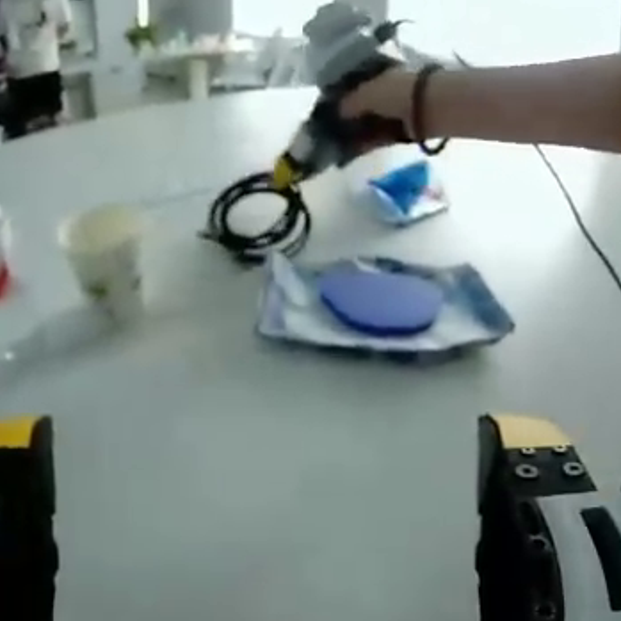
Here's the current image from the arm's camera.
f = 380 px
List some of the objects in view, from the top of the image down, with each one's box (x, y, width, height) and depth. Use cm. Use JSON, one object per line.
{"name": "green potted plant", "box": [125, 21, 32, 32], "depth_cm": 294.0}
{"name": "black bracelet", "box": [409, 62, 39, 95], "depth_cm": 24.3}
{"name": "small blue package", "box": [368, 160, 80, 66], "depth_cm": 47.2}
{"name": "coiled black cable", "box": [201, 173, 110, 92], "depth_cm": 39.2}
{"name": "paper cup", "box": [59, 205, 83, 117], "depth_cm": 29.0}
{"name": "small blue package", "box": [256, 253, 258, 108], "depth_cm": 28.6}
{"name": "blue oval object", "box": [319, 267, 124, 69], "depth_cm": 29.9}

